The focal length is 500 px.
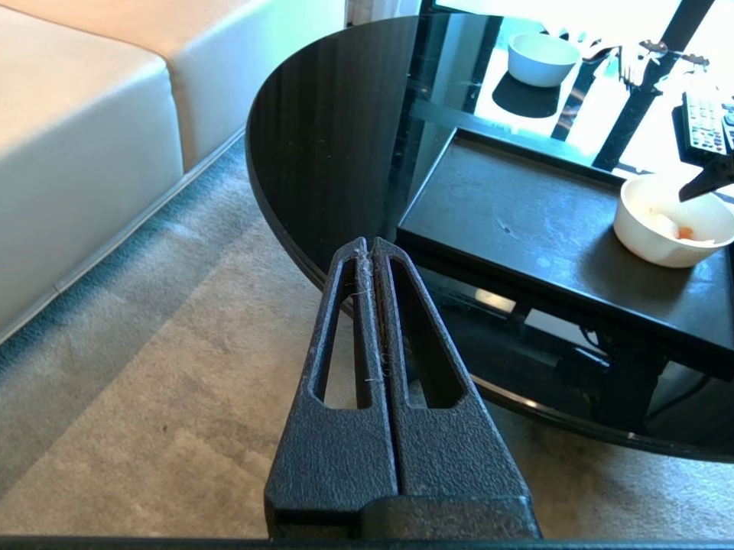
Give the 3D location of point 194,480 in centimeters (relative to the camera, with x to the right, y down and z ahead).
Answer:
(-27.2, 32.4, 76.2)

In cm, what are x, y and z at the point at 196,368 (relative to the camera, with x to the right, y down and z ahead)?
(-31.7, 17.5, 90.5)

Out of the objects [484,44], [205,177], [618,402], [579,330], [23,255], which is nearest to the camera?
[618,402]

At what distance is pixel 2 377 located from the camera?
0.84m

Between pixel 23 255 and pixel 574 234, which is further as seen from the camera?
pixel 23 255

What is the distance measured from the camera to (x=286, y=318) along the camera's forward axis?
1010 mm

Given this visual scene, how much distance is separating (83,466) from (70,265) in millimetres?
336

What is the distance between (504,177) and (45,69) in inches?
28.73

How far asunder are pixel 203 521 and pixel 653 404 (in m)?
0.62

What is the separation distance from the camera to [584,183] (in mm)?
662

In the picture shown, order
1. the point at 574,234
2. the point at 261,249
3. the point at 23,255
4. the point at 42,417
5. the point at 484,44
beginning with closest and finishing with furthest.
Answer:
the point at 574,234 < the point at 23,255 < the point at 42,417 < the point at 484,44 < the point at 261,249

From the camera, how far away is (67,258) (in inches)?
32.13

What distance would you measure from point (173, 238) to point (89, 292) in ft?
0.72

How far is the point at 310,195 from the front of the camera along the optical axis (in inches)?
23.28

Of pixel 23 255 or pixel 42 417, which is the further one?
pixel 42 417

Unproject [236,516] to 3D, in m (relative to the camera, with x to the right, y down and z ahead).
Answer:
(-0.197, 0.365, 0.733)

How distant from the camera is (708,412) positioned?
1.480 ft

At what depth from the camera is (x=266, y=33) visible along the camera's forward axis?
1.15 m

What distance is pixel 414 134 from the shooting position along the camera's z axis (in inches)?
28.17

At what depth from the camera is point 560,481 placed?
2.771 feet

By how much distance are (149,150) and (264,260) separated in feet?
1.09

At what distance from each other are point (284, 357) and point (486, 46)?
696 millimetres

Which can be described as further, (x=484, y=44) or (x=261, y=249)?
(x=261, y=249)
